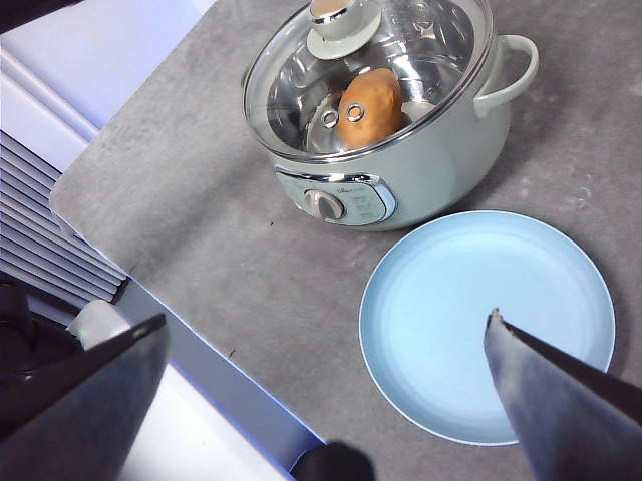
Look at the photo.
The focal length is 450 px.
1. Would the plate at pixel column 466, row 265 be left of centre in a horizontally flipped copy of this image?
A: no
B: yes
B
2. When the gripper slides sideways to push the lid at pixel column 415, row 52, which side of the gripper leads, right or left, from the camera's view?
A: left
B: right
B
